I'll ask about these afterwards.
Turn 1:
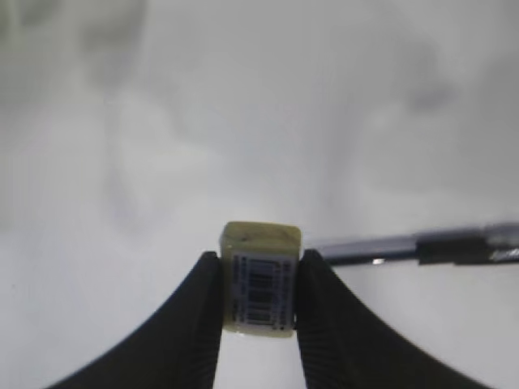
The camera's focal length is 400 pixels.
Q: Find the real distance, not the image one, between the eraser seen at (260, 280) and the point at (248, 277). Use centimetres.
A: 0.3 centimetres
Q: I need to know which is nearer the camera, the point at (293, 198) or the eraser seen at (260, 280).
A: The eraser seen at (260, 280)
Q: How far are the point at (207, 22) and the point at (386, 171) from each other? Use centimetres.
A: 10.9 centimetres
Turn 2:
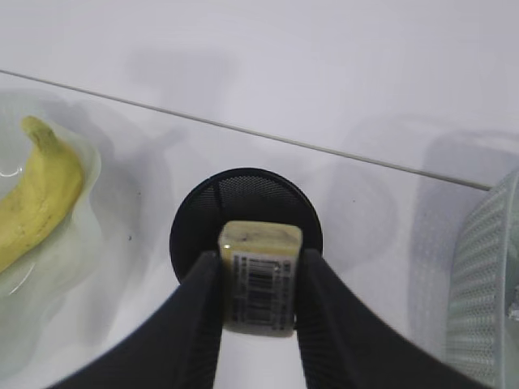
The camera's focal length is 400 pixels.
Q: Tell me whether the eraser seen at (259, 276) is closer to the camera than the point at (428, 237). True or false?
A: True
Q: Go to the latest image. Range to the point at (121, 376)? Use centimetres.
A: 6.2 centimetres
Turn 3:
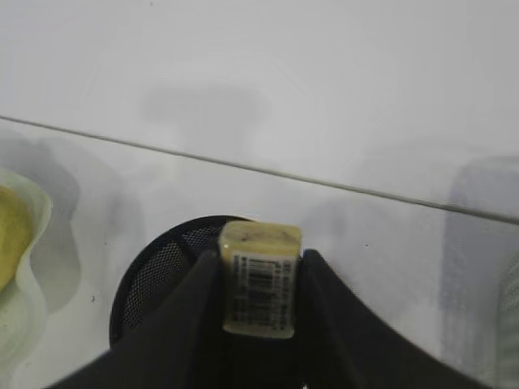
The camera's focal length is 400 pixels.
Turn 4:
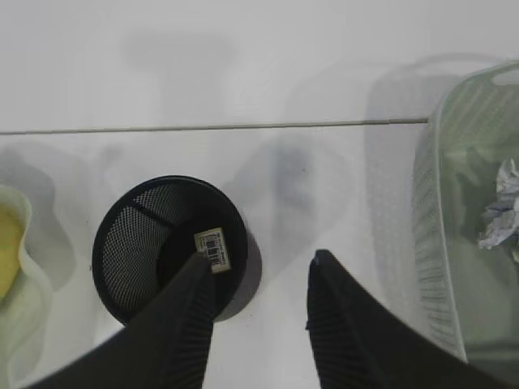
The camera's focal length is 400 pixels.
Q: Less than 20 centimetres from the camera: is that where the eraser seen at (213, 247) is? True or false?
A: False
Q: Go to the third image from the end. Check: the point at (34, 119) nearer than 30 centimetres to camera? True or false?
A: True
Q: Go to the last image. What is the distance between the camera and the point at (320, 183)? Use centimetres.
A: 31.6 centimetres
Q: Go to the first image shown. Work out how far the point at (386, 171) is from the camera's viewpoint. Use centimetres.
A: 18.9 centimetres
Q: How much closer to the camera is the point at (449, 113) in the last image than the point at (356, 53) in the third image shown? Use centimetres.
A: 9.0 centimetres
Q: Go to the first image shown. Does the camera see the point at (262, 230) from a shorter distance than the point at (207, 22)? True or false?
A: True
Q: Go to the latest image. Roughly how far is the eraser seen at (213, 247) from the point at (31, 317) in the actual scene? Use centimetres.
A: 14.8 centimetres
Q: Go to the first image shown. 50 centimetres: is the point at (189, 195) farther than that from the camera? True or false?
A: False
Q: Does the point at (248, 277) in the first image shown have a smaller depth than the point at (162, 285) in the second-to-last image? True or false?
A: True
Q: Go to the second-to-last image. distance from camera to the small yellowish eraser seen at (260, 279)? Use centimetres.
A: 10.9 centimetres
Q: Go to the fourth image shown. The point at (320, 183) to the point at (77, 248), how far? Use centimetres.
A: 20.1 centimetres
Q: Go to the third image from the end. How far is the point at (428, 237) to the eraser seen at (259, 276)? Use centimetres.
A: 25.7 centimetres
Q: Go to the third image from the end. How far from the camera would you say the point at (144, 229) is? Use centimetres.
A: 32.0 centimetres
